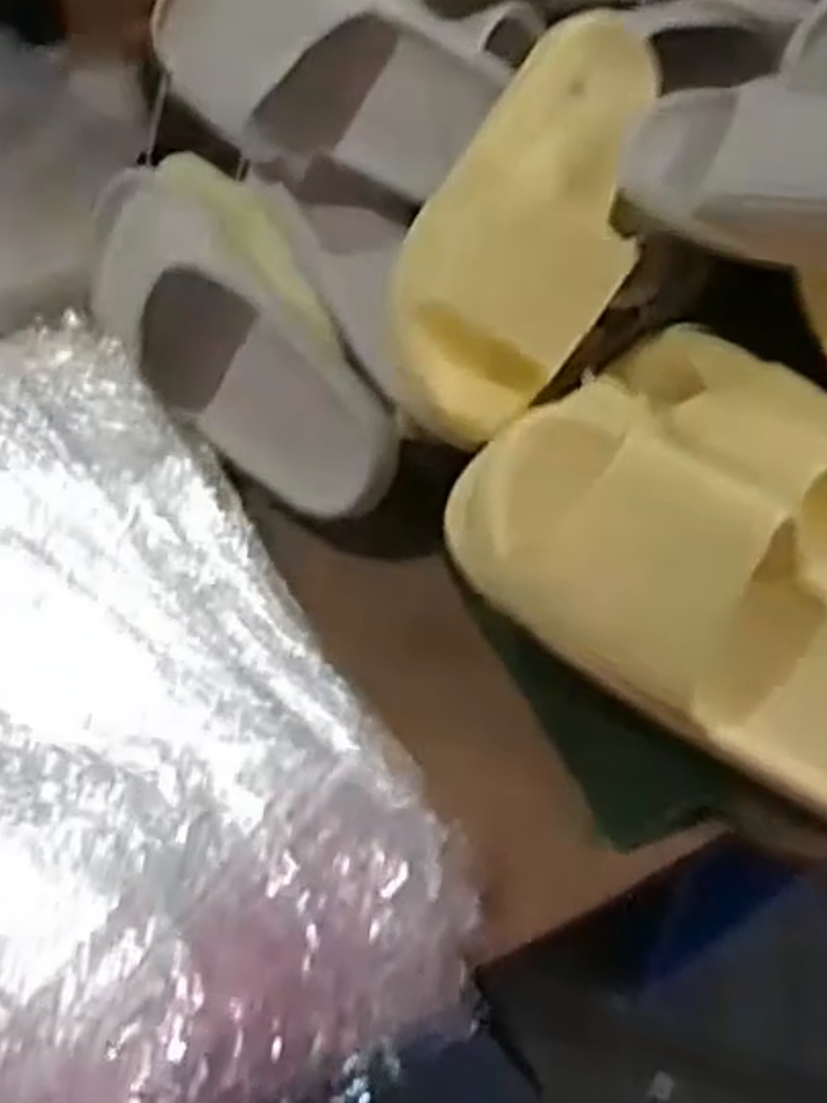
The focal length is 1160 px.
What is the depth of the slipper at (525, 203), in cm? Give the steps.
Edges: (657, 56), (414, 412)
Actual size across the view ≈ 23.9 cm
Apparent size = √((657 - 414)² + (412 - 56)²) = 431 px
Depth = focal length × actual size / apparent size = 1160 × 23.9 / 431 = 64.3 cm
